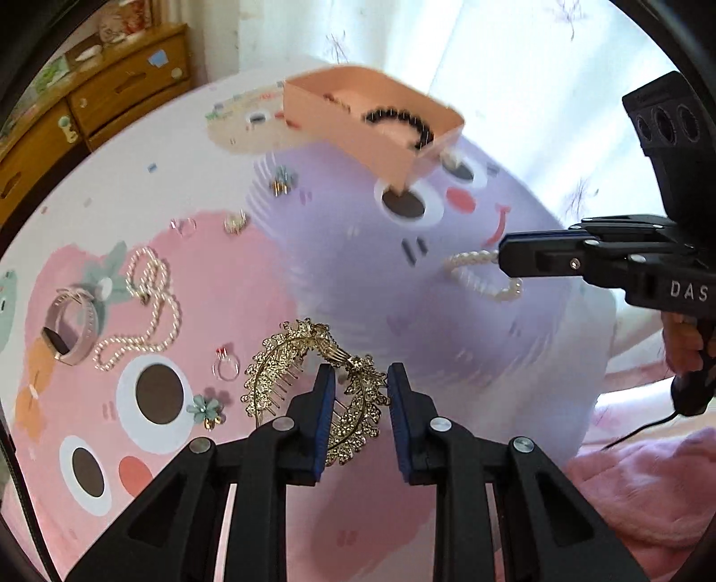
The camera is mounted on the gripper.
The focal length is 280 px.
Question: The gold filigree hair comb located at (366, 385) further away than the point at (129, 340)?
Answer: No

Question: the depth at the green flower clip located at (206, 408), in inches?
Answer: Approximately 5.7 in

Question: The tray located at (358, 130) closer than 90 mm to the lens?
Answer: No

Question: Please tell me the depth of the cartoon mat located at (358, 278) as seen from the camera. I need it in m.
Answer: Approximately 0.196 m

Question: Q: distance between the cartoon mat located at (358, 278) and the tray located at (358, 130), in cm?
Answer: Approximately 13.3 cm

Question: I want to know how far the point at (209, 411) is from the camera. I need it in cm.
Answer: Approximately 14.5 cm

